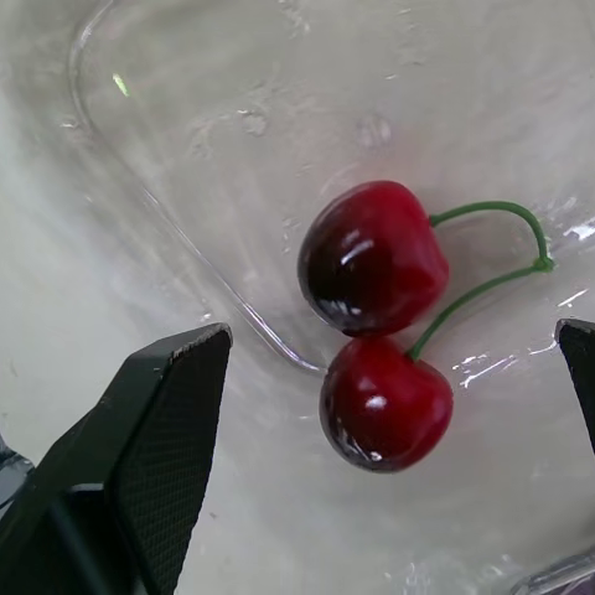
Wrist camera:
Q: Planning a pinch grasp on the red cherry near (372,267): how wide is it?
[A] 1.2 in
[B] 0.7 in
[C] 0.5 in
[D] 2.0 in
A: A
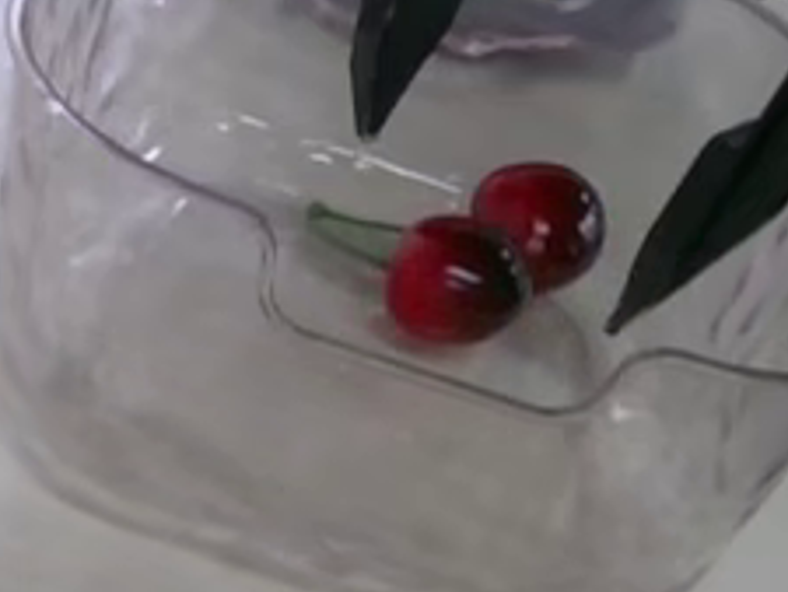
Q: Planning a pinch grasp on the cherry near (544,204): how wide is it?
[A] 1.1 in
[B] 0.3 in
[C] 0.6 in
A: A
